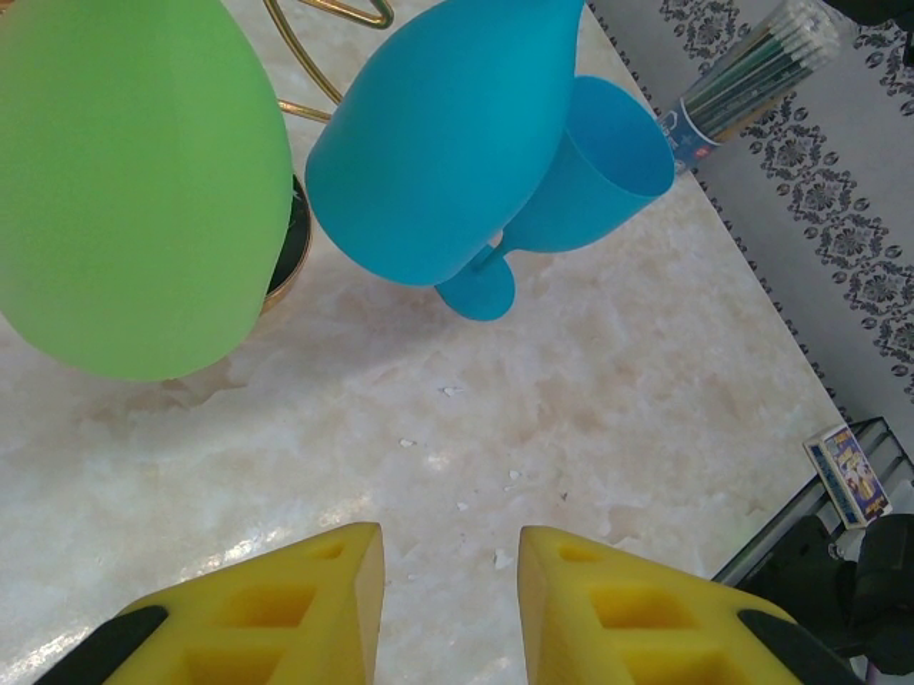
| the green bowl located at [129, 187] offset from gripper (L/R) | Left: 68 mm. |
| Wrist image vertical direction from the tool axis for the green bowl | Up. |
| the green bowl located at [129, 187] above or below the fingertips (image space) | Above. |
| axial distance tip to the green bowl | 50 mm. |
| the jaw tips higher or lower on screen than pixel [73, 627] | Higher. |
